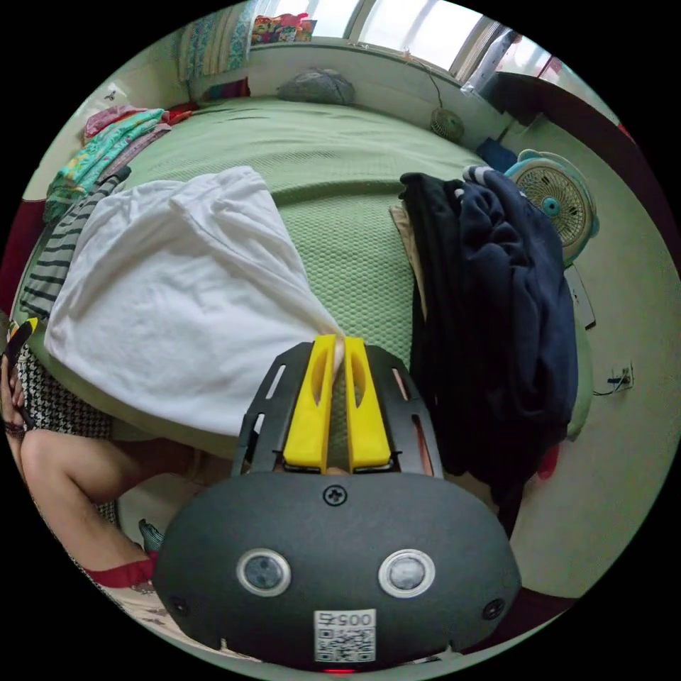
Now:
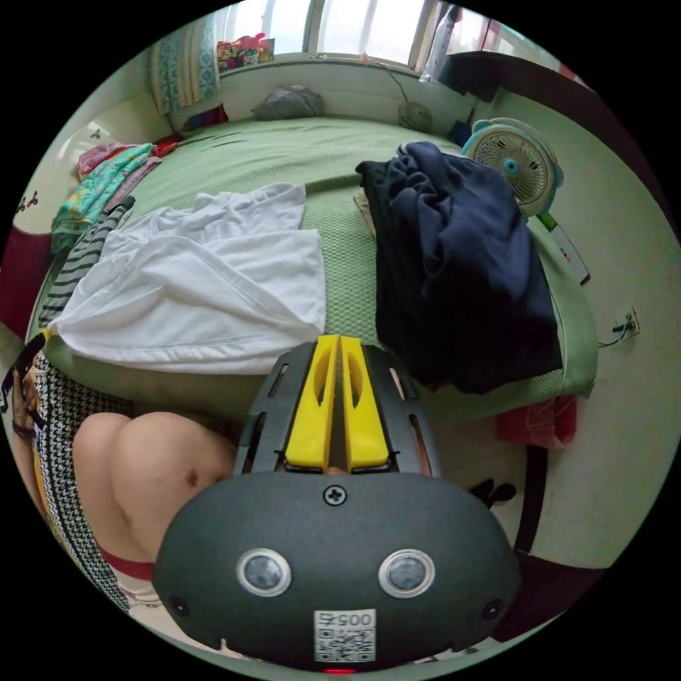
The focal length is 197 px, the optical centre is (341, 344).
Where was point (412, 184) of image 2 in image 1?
[500, 239]
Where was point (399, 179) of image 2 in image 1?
[484, 224]
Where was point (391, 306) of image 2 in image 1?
[433, 379]
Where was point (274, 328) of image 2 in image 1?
hidden
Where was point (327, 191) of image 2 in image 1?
[359, 195]
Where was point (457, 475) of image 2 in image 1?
hidden
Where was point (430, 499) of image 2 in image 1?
on the gripper
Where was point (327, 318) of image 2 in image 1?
hidden
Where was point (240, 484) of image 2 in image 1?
on the gripper
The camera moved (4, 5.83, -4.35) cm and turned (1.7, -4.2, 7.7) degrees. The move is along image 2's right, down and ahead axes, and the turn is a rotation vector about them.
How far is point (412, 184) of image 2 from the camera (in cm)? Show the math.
Match in image 1: (500, 239)
Lens distortion: too large to triangulate
Estimated depth ≈ 13.3 cm
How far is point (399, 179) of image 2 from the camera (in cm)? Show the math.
Match in image 1: (484, 224)
Lens distortion: too large to triangulate
Estimated depth ≈ 14.0 cm
